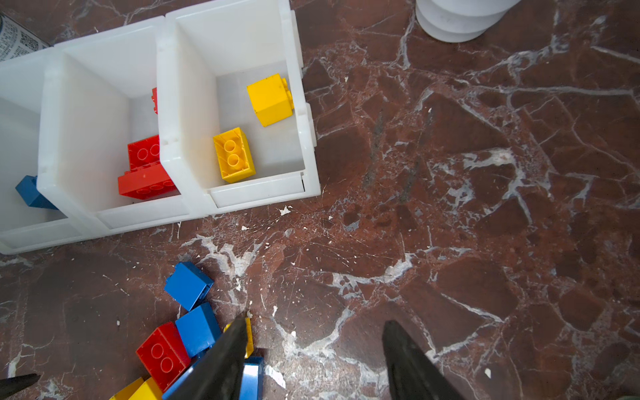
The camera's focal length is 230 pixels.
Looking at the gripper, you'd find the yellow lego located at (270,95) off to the left in this shot.
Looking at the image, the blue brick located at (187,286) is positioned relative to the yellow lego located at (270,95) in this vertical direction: down.
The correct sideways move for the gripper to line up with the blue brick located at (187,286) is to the left.
